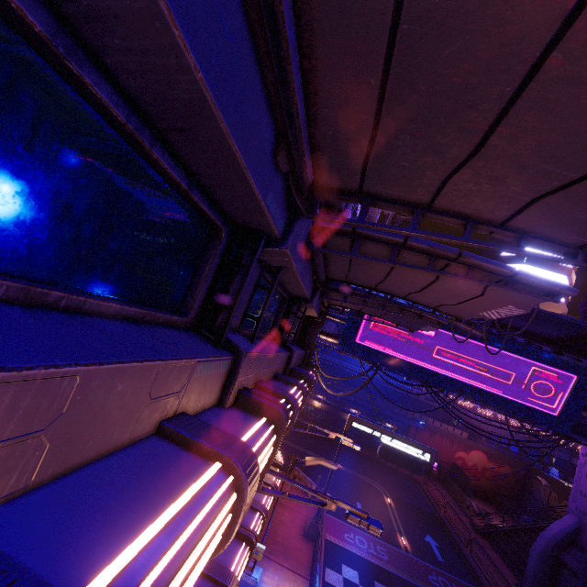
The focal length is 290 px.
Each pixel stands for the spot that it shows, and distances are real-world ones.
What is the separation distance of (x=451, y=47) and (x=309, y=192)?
7.33 ft

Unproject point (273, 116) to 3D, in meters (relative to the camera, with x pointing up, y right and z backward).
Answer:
(1.59, -0.18, -2.64)

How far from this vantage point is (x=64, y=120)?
1.72m

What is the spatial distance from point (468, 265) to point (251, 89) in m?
4.24

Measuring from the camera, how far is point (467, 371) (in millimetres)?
18000

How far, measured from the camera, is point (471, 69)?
1928mm

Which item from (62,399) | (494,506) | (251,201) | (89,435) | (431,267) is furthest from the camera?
(494,506)

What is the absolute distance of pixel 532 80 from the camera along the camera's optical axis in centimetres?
188

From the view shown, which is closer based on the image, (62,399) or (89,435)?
(62,399)

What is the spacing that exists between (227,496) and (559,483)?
44406mm

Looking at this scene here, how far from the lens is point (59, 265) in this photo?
77.7 inches

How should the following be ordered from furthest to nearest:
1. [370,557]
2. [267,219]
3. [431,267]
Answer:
1. [370,557]
2. [431,267]
3. [267,219]

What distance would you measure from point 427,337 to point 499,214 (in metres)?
16.6

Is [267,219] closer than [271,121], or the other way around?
[271,121]

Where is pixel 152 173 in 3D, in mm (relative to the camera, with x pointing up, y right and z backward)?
(1008, -1186, -2473)

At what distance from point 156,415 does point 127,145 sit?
2124 mm

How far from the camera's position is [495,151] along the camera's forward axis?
8.21 feet

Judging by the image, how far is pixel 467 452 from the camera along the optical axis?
37.1 metres

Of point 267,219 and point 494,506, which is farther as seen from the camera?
point 494,506

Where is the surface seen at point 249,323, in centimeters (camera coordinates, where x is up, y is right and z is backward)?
(-65, -95, -643)

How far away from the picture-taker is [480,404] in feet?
63.9

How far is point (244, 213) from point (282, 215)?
621 mm

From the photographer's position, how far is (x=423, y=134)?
8.41ft
